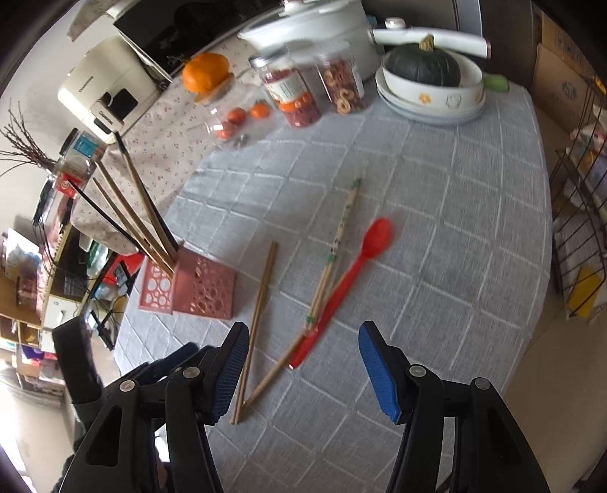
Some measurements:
Prompt: What's the depth to point 257,283, in mm? Tell me briefly.
Response: About 286 millimetres from the camera.

Prompt: What's the depth to point 393,157, in mm? Tell me briefly.
Response: About 263 millimetres from the camera.

Prompt: What's the depth to point 236,366, in mm? Tell me briefly.
Response: About 90 millimetres from the camera.

Prompt: What's the depth to point 280,230, in mm? Tell me briefly.
Response: About 295 millimetres from the camera.

Prompt: What's the depth to point 297,186, in mm? Tell me briefly.
Response: About 305 millimetres from the camera.

